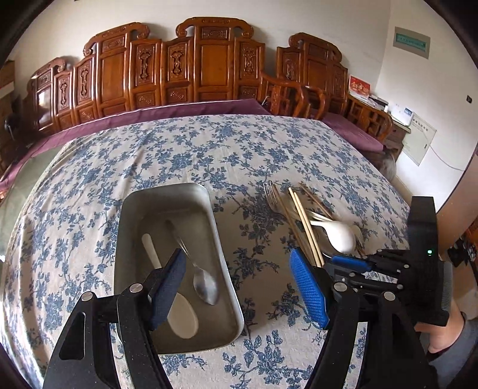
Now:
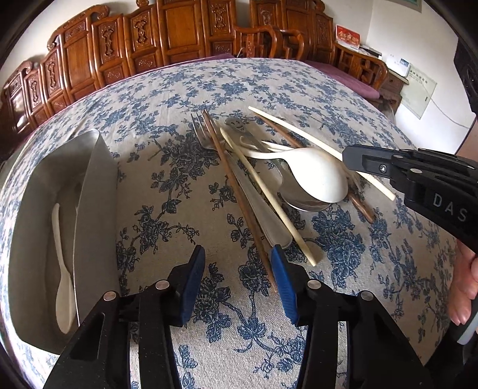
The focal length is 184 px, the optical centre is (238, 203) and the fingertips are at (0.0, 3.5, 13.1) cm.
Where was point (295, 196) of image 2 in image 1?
[327, 250]
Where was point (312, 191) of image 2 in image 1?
[338, 248]
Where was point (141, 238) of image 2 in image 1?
[242, 269]
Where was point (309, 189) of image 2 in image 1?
[336, 247]
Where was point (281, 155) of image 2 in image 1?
[322, 223]
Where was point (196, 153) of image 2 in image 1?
[267, 213]
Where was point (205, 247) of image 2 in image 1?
[284, 274]
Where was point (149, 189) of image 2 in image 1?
[240, 237]
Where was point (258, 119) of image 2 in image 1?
[301, 190]
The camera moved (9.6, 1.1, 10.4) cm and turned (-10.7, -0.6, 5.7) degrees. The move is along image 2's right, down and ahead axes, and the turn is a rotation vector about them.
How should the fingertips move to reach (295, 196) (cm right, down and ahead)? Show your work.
In image 1: (327, 250)
Lens distortion: too large to triangulate
Estimated depth ≈ 16.0 cm
Right of the camera ≈ 5.1 cm
Down from the camera ≈ -0.7 cm
Offset = (right, down, depth) - fingertips = (5.1, -0.7, 16.0) - (0.0, 3.5, 13.1) = (5.1, -4.2, 2.9) cm
Between the fingers? no
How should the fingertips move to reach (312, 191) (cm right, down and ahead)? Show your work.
In image 1: (338, 248)
Lens distortion: too large to triangulate
Estimated depth ≈ 13.9 cm
Right of the camera ≈ 6.0 cm
Down from the camera ≈ -1.0 cm
Offset = (right, down, depth) - fingertips = (6.0, -1.0, 13.9) - (0.0, 3.5, 13.1) = (6.0, -4.5, 0.8) cm
Between the fingers? no
